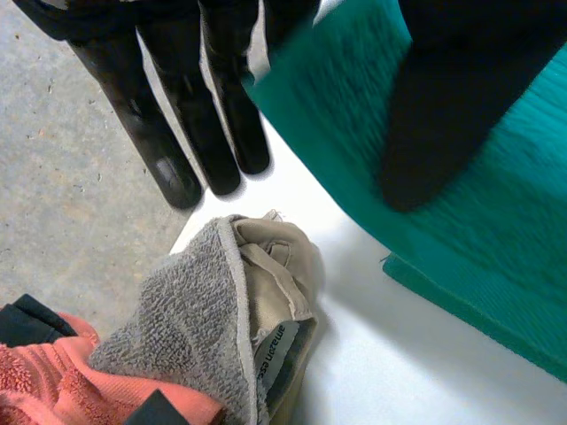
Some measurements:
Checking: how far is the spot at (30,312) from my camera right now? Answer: I'd estimate 26.6 cm.
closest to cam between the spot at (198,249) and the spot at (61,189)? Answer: It's the spot at (198,249).
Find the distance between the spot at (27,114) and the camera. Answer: Estimated at 47.0 cm.
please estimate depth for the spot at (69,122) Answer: It's 49.2 cm away.
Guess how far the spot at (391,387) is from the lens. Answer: Estimated at 15.9 cm.
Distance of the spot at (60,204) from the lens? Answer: It's 50.7 cm away.
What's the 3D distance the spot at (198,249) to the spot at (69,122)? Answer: Close to 43.2 cm.
